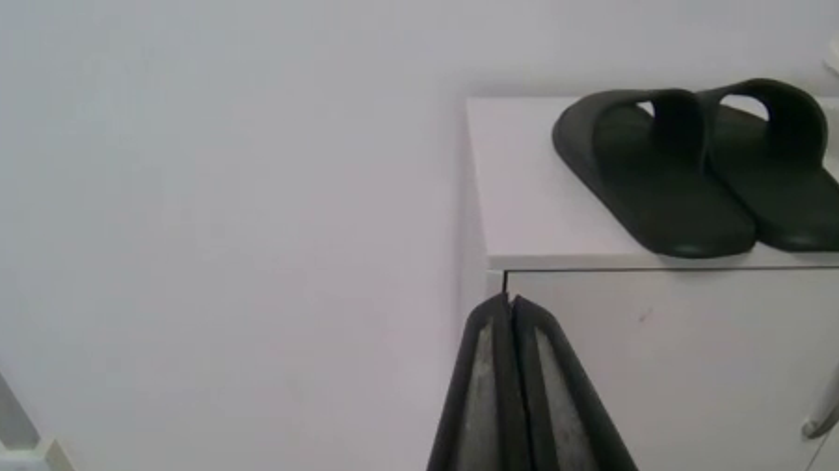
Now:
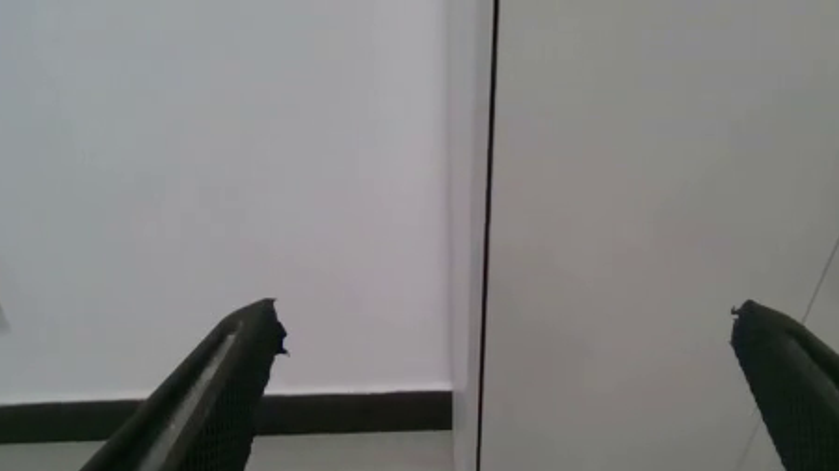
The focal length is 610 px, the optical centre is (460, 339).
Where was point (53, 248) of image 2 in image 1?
[125, 446]
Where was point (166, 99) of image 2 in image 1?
[226, 355]
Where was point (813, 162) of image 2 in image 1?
out of view
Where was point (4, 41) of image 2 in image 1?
[98, 318]
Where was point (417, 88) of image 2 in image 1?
[434, 352]
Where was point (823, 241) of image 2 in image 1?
out of view
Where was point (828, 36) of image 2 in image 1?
out of view
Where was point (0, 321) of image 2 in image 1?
out of view
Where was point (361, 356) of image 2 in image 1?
out of view
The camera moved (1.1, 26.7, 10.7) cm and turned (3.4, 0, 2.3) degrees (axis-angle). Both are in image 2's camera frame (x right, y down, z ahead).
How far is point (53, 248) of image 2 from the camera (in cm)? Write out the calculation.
Match in image 1: (125, 446)
Lens distortion: small
With the camera's turn undone = (125, 446) rotated by (-3.4, 0, -2.3) degrees = (126, 497)
Shift in y = 497 − 248 = 249 px
Pixels from centre = 497 − 339 = 158 px
Depth = (focal length × move down − pixels from centre × move ahead) ÷ shift = (610 × 26.7 − 158 × 10.7) ÷ 249 = (16287 − 1690.6) ÷ 249 = 14596.4 ÷ 249 = 58.6 cm
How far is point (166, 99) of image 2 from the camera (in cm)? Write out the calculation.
Match in image 1: (226, 355)
Lens distortion: small
With the camera's turn undone = (226, 355) rotated by (-3.4, 0, -2.3) degrees = (227, 401)
Shift in y = 401 − 99 = 302 px
Pixels from centre = 401 − 339 = 62 px
Depth = (focal length × move down − pixels from centre × move ahead) ÷ shift = (610 × 26.7 − 62 × 10.7) ÷ 302 = (16287 − 663.4) ÷ 302 = 15623.6 ÷ 302 = 51.7 cm
